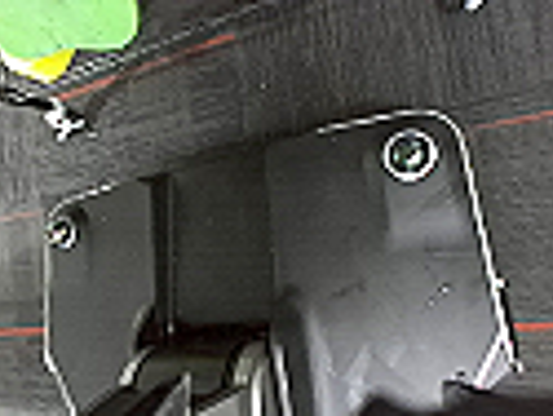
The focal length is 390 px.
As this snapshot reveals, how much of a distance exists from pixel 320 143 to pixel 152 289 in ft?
1.040

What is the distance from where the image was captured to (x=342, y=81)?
73.1cm

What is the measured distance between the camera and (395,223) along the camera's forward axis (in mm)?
440

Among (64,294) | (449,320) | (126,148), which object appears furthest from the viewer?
(126,148)

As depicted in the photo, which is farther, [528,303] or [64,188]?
[64,188]

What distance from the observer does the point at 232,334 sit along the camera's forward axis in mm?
514

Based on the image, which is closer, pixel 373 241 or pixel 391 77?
pixel 373 241

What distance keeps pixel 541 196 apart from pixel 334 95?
14.92 inches

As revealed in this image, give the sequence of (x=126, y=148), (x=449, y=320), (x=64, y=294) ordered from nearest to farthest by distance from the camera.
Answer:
(x=449, y=320), (x=64, y=294), (x=126, y=148)

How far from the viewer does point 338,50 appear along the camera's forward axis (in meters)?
0.733

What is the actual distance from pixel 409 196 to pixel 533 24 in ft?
1.363

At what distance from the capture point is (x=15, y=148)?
106.0 centimetres

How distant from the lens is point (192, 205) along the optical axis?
0.589 m

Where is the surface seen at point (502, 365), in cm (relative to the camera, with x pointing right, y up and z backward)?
(22.3, -15.5, -39.1)

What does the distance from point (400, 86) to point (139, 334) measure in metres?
0.595

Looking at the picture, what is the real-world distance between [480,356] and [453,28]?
53.0 centimetres

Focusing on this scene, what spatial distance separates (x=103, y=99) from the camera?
942 mm

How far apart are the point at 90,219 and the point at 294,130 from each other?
1.339 feet

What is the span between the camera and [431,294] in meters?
0.420

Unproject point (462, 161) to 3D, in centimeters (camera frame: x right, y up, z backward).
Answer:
(19.6, 4.9, -42.1)

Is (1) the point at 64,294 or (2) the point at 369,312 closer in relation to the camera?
(2) the point at 369,312

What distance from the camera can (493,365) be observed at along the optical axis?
1.292 feet

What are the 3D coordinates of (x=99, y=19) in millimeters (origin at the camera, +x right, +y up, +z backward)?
(-276, 294, -588)
